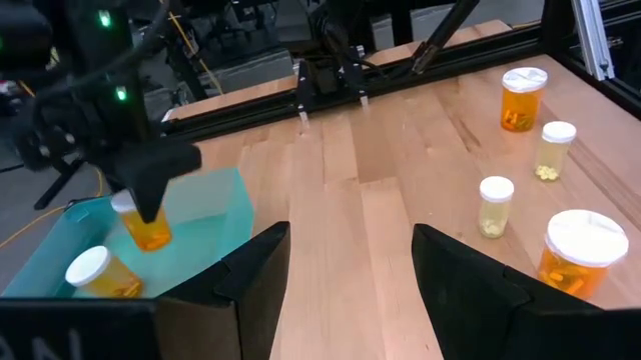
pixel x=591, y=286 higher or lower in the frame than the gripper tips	lower
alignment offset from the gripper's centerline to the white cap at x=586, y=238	right: 6.8 inches, down: 2.2 inches
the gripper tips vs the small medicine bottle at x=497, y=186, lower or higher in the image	lower
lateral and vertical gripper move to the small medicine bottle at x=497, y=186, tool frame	right: 5.5 inches, down: 1.7 inches
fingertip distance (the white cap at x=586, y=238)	8.2 inches
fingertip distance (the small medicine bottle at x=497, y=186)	8.8 inches
